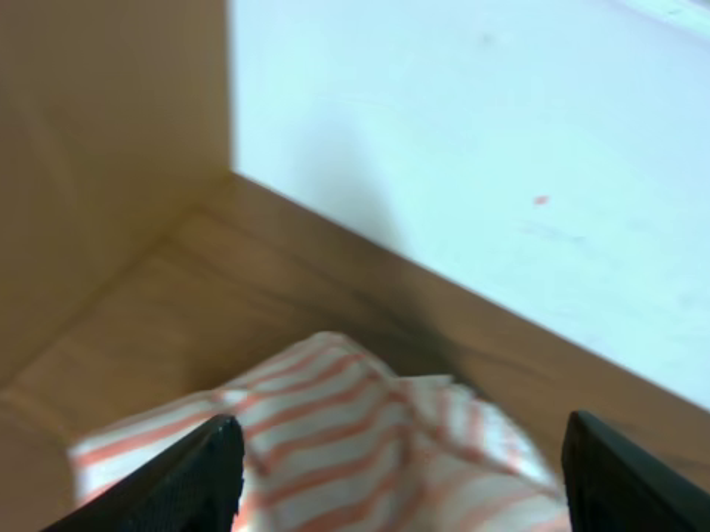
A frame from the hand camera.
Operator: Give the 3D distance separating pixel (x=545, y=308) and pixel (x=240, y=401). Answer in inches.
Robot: Looks like 15.7 inches.
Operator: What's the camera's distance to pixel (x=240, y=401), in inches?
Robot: Depth: 11.0 inches.
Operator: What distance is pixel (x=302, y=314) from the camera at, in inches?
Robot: Approximately 20.9 inches.
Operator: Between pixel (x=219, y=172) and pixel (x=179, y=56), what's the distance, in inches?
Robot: Straight line: 6.5 inches.
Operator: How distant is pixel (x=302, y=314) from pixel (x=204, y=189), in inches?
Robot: My estimate is 8.0 inches.
